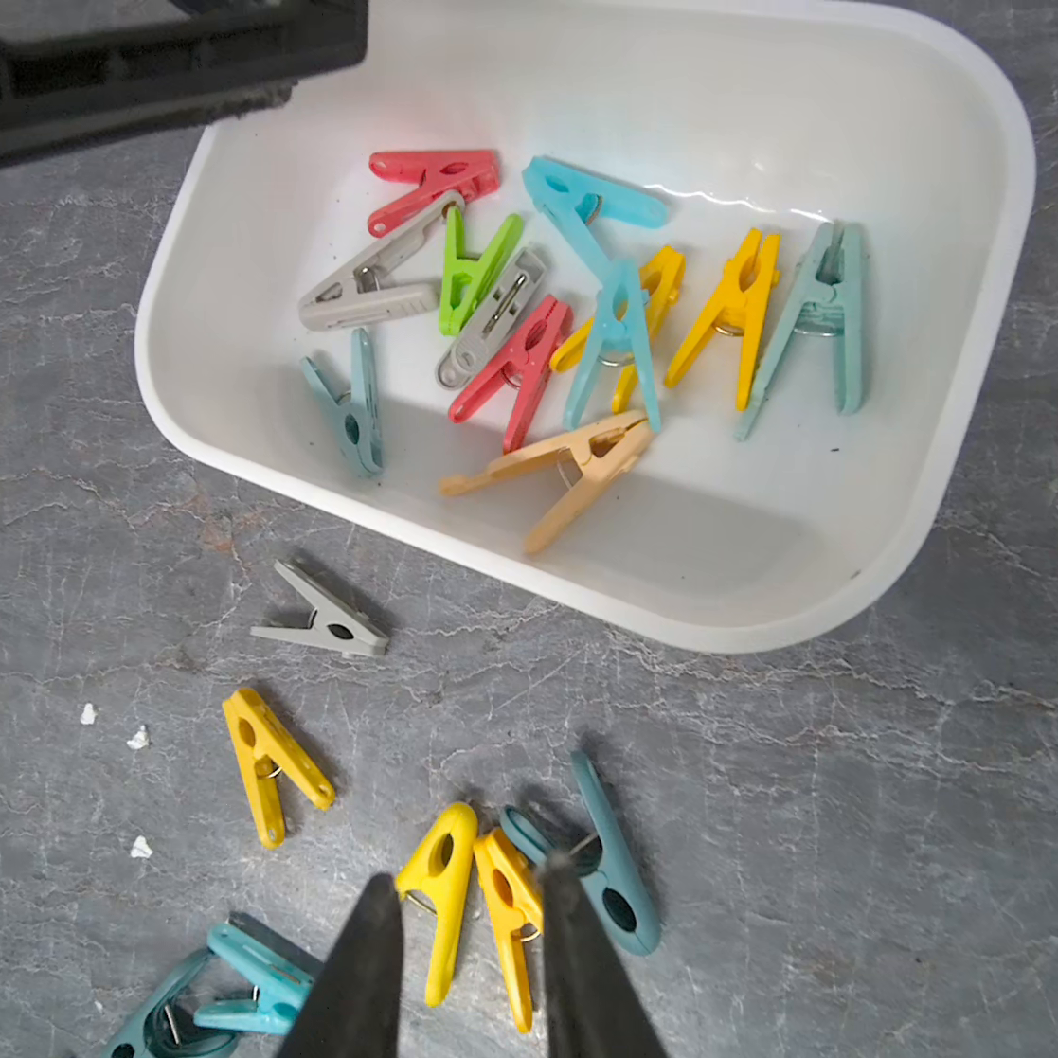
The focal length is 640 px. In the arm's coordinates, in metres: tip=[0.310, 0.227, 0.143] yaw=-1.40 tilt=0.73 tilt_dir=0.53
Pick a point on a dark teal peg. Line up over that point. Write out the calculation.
Dark teal peg: at (614, 865)
Where the gripper would land: (578, 798)
Gap right in the picture ≈ 0.011 m
Gap up in the picture ≈ -0.016 m
Picture right, in the arm's axes = (cos(yaw), sin(yaw)) = (cos(-1.40), sin(-1.40)) = (0.170, -0.985)
Picture up, in the arm's axes = (-sin(yaw), cos(yaw)) = (0.985, 0.170)
Move = gap right * picture right + gap up * picture up = 0.011 * (0.170, -0.985) + (-0.016) * (0.985, 0.170) = (-0.014, -0.014) m
Target = tip + move = (0.310, 0.227) + (-0.014, -0.014) = (0.296, 0.213) m
Distance to move = sqrt((-0.014)^2 + (-0.014)^2) = 0.01980 m
Lined up already (within 0.02 m)? 0.01980 < 0.02, so yes
